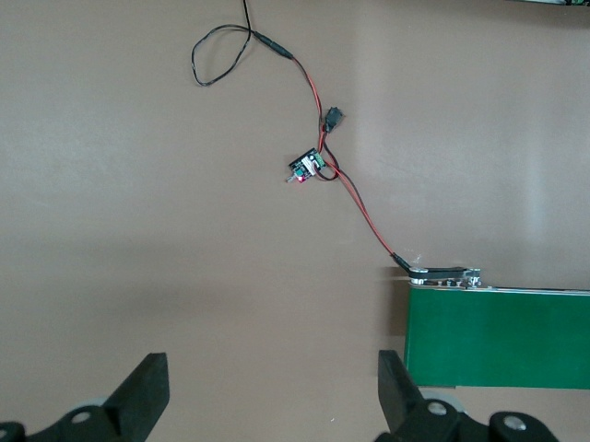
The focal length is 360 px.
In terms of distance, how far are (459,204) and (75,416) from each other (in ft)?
1.95

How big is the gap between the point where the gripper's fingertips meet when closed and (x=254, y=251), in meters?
0.42

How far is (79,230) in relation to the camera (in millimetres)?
562

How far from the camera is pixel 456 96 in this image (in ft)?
1.88

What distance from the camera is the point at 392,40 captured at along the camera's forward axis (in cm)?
56.0

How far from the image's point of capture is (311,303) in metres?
0.59

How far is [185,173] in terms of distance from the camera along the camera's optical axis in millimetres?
563

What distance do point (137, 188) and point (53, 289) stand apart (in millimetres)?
213

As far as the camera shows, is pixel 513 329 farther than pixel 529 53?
No

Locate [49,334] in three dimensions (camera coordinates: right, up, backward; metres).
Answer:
(-0.402, -0.178, -0.572)

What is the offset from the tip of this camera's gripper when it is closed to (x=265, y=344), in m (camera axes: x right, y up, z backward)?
(-0.043, -0.137, -0.427)

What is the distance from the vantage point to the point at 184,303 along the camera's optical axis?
579 millimetres

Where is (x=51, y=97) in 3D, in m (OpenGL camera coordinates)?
(-0.379, 0.197, -0.543)

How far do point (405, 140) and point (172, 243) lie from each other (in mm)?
408

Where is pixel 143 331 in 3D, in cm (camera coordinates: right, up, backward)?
(-25.2, -17.3, -57.9)

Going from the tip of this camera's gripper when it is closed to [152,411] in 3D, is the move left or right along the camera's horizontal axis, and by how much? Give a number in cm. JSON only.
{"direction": "left", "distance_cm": 4.5}

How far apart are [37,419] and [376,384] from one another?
56.3 cm

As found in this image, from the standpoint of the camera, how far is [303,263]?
1.914 ft

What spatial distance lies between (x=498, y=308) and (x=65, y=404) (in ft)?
2.31

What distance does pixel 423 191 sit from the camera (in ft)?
1.91

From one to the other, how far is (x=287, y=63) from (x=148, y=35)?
0.21 metres

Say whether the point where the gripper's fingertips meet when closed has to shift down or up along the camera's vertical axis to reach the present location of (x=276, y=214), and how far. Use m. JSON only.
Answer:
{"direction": "up", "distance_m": 0.080}

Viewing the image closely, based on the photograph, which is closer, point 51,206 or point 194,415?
point 51,206

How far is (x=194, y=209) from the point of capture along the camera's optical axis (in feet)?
1.86

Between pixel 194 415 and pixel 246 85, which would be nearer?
pixel 246 85
